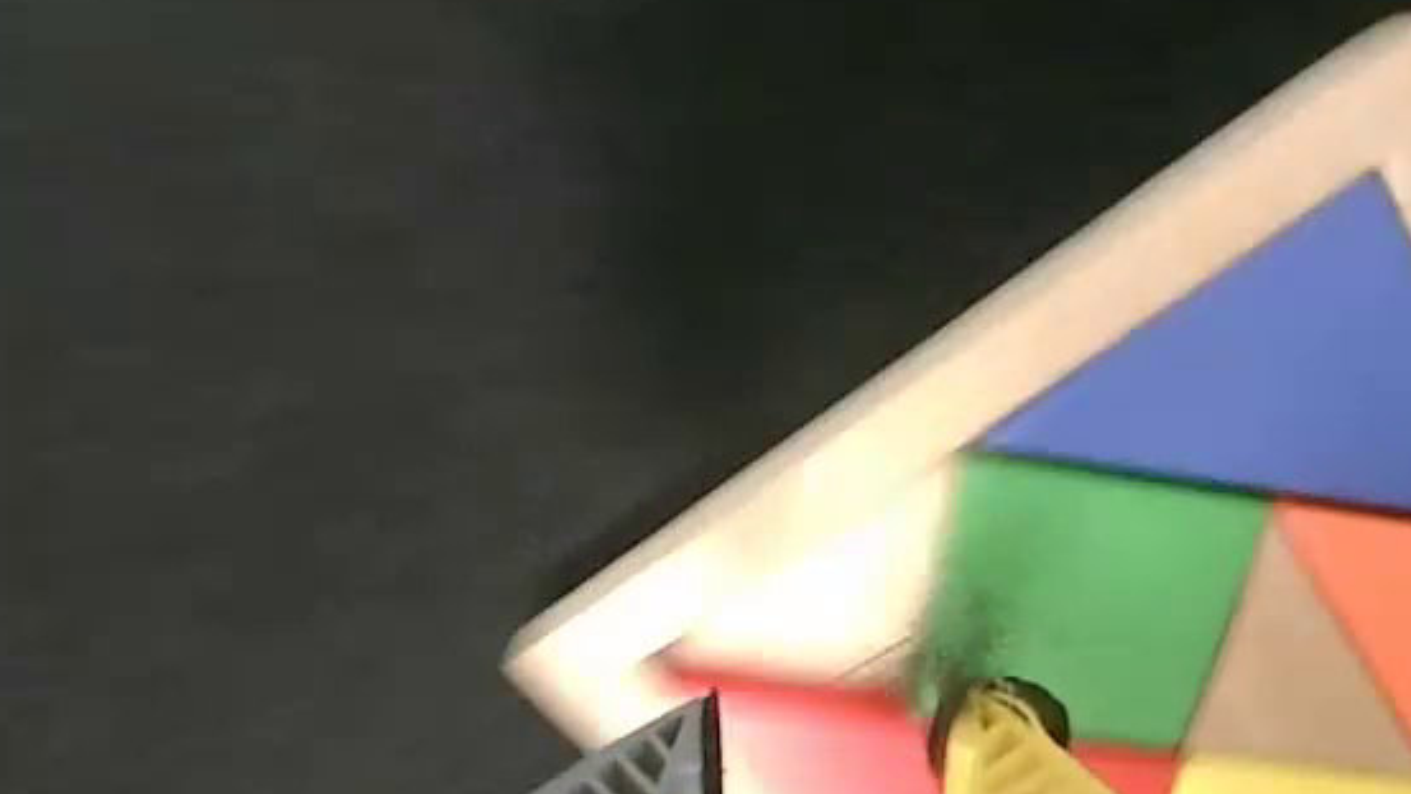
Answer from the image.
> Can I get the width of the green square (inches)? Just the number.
1.4
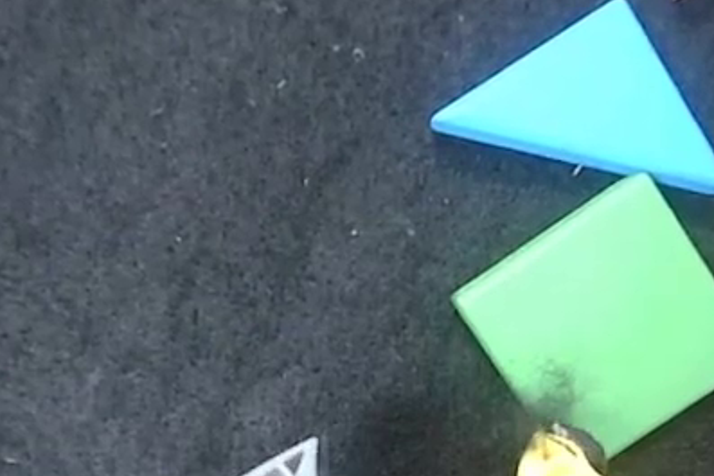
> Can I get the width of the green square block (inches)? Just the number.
1.4
